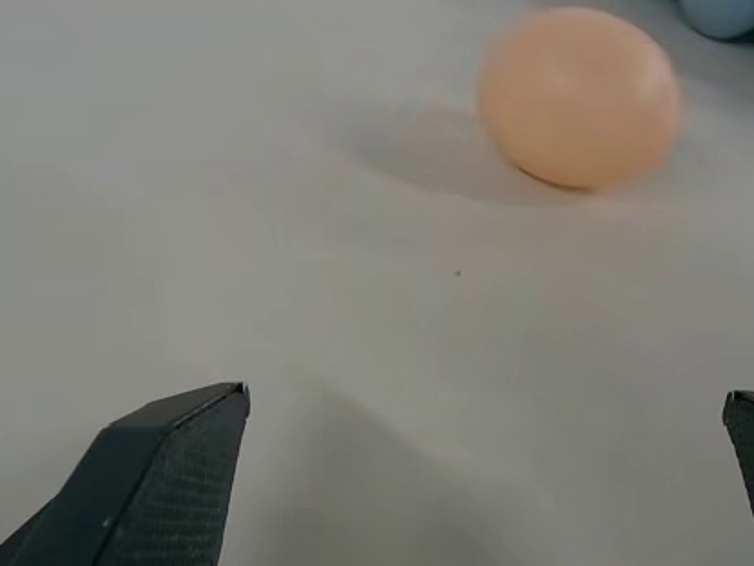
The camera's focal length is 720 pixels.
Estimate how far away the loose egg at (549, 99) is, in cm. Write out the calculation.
Physical size ~ 5.0 cm
Edges: (479, 99), (680, 99)
Apparent size = 680 - 479 = 201 px
Depth = focal length * physical size / apparent size = 720 * 5.0 / 201 = 17.9 cm
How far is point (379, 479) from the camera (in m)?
0.12
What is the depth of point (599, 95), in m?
0.17
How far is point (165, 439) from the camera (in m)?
0.07
